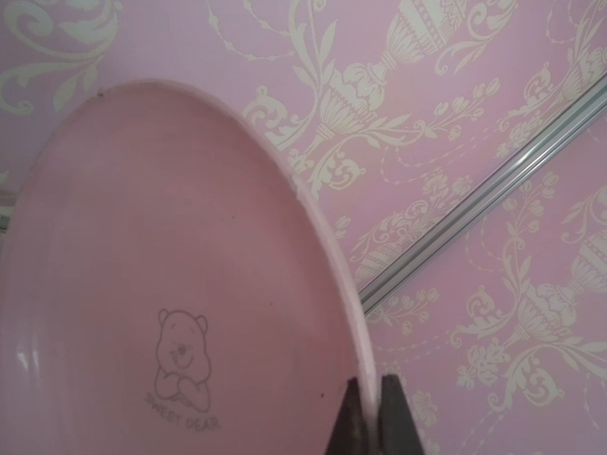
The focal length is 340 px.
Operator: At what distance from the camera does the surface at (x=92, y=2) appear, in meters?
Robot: around 0.263 m
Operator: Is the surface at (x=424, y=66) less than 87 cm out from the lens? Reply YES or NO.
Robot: YES
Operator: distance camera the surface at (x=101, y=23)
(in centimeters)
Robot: around 27.3 cm
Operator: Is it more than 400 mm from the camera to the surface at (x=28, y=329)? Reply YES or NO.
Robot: NO
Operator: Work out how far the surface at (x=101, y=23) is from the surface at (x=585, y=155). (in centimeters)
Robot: around 63.4 cm
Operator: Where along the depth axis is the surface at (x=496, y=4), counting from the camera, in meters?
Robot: around 0.329 m
